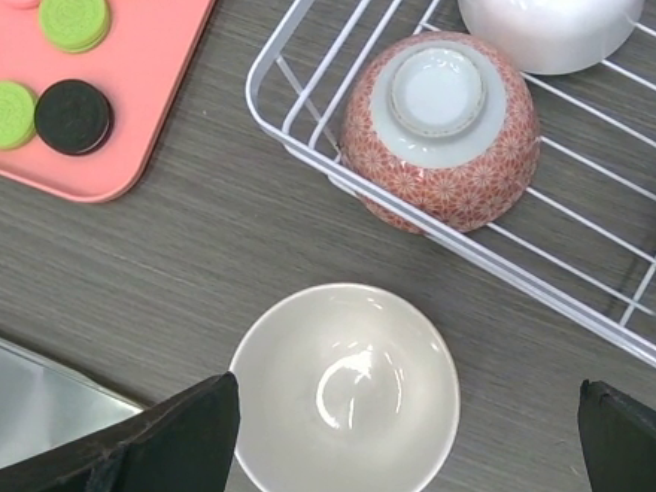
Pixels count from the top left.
Input: Suppose the black cookie gets flicked horizontally so it crosses the whole picture before leaving. Does it go right or left?
Output: right
Input: A card covers exactly one half of the image, right or left. Which half must it be if the black cookie is hidden?
Output: left
